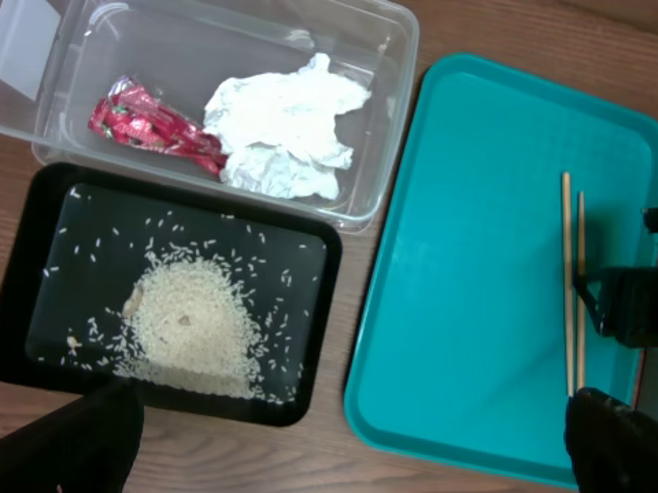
Depth of the spot at pixel column 584, row 159 from the viewer (centimeters)? Digits only.
Answer: 48.2
how far away is the spot at pixel column 459, row 314 from the camera in this shot
Give it in centimeters. Digits only.
Answer: 45.6
Please determine whether the spot at pixel column 379, row 196 is closer to the camera than the spot at pixel column 418, row 203.
Answer: Yep
Is the spot at pixel column 114, row 221 in excess of 23 centimeters from the lens?
Answer: Yep
Need depth of the spot at pixel column 361, row 147 from the camera. Give it in centimeters. Digits only.
Answer: 45.3
I want to know how far the spot at pixel column 161, row 270 is from the camera. Give it in centimeters. Digits only.
Answer: 42.7
